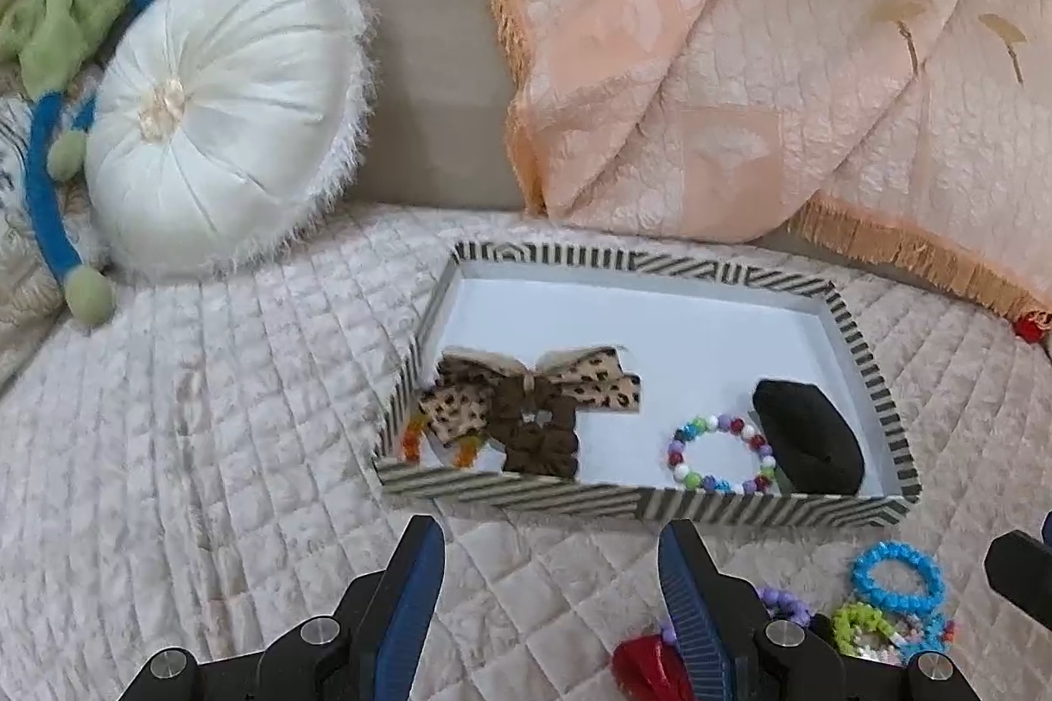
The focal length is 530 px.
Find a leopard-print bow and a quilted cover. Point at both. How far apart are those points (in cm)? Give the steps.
Leopard-print bow: at (480, 392), depth ~ 33.5 cm
Quilted cover: at (174, 478), depth ~ 29.5 cm
Difference in the image plane ~ 21.8 cm
Depth difference = 33.5 - 29.5 = 4.0 cm
Total distance = sqrt(difference in the image plane**2 + depth difference**2) = sqrt(21.8**2 + 4.0**2) = 22.2 cm
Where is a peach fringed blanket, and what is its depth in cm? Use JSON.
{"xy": [730, 61], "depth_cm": 40.4}
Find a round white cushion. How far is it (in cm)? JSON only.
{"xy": [226, 131], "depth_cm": 38.6}
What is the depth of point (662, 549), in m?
0.12
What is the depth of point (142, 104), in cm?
37.3
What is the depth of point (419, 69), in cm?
48.2
